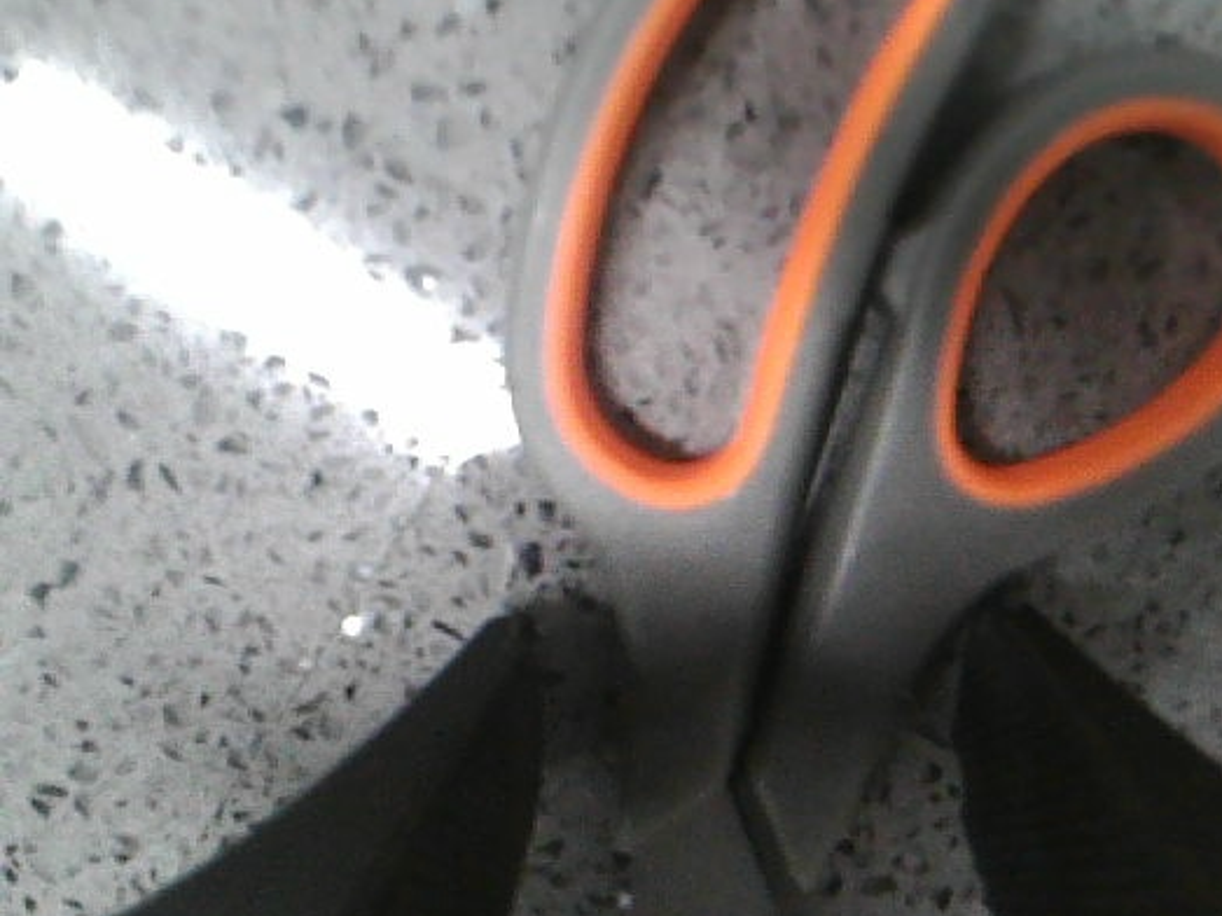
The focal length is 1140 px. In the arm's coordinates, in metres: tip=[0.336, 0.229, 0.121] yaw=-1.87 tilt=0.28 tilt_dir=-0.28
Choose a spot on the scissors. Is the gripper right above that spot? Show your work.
Scissors: at (772, 522)
Spot straight below the gripper: (763, 687)
Offset right in the image ≈ 0.002 m
Offset up in the image ≈ 0.018 m
Image right, in the arm's axes = (cos(yaw), sin(yaw)) = (cos(-1.87), sin(-1.87)) = (-0.295, -0.956)
Image up, in the arm's axes = (-sin(yaw), cos(yaw)) = (0.956, -0.295)
Move = offset right * image right + offset up * image up = 0.002 * (-0.295, -0.956) + 0.018 * (0.956, -0.295) = (0.017, -0.007) m
Goal = tip + move = (0.336, 0.229) + (0.017, -0.007) = (0.353, 0.222) m
Distance to move = sqrt(0.017^2 + (-0.007)^2) = 0.018 m
Lined up (within 0.02 m)? 0.018 < 0.02, so yes
